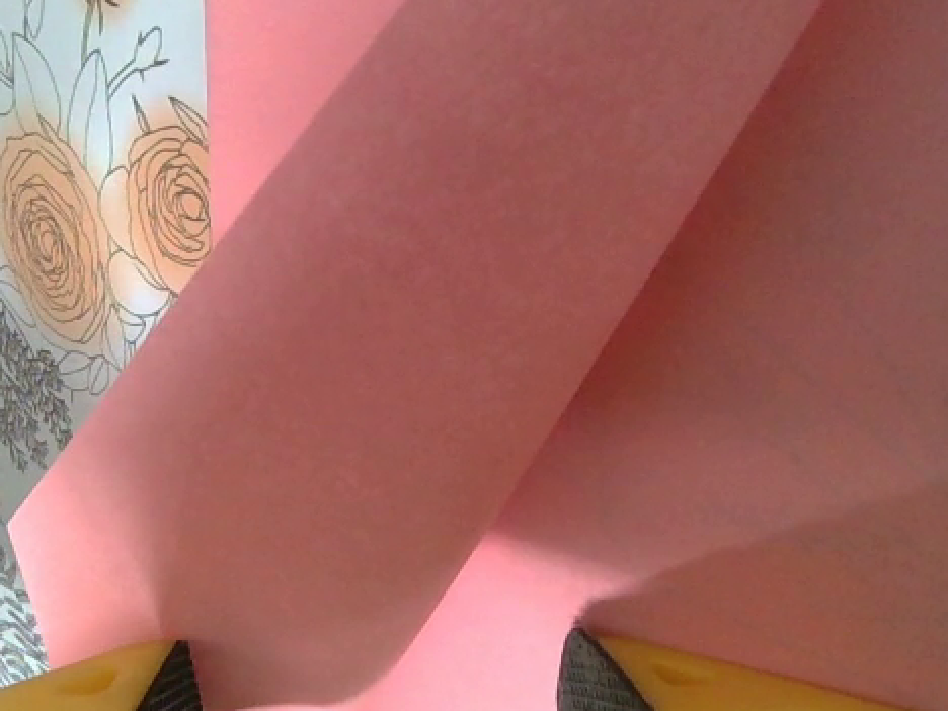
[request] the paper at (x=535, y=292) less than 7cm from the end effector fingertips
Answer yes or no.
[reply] Yes
